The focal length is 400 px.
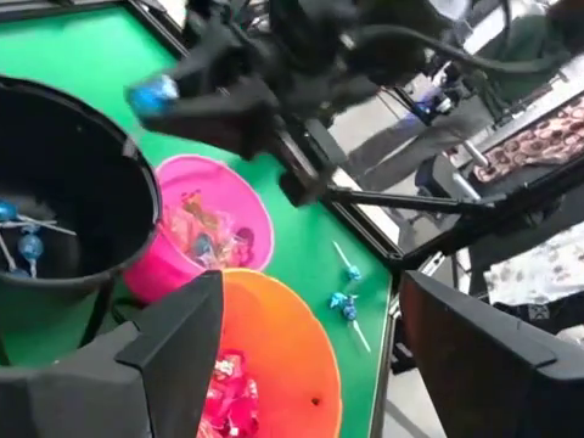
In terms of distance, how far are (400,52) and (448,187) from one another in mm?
2275

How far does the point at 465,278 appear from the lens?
338.5 cm

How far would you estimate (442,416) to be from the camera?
0.283 ft

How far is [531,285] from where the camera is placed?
273.8 centimetres

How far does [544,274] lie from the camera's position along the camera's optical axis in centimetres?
275.7

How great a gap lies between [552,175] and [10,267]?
0.740 m

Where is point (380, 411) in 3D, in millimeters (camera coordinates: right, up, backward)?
(128, -280, -570)

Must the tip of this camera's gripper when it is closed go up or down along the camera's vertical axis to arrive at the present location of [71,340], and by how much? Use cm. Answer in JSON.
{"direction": "down", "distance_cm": 9.0}

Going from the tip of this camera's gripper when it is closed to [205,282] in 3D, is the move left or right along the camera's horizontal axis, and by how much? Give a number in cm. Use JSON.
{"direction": "left", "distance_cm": 2.8}

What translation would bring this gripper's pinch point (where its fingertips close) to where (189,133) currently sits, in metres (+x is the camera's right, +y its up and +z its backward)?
(-0.073, 0.075, -0.142)

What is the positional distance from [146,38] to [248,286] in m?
0.546

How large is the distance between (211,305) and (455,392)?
0.055 metres

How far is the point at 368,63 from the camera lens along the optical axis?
0.960ft

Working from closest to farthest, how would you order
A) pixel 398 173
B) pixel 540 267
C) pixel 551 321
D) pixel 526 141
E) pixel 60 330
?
pixel 60 330
pixel 551 321
pixel 398 173
pixel 540 267
pixel 526 141

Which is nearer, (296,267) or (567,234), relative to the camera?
(296,267)

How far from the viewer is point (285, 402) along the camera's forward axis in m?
0.383

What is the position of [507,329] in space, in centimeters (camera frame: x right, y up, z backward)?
(3.9, -2.0, -7.2)

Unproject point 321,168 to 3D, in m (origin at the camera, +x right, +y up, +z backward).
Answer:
(0.019, 0.033, -0.261)

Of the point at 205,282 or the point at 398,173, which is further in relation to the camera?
the point at 398,173

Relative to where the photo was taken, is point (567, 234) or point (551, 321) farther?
point (567, 234)

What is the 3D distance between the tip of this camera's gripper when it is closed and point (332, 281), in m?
0.567

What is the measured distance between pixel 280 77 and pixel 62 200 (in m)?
0.263

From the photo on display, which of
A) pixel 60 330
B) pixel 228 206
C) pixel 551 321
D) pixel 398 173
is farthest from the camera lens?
pixel 398 173

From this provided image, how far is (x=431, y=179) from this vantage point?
2.418 metres

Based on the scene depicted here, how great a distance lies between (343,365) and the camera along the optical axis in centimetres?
57.3

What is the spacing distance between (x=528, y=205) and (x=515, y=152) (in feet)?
12.931

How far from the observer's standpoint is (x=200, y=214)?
0.433m
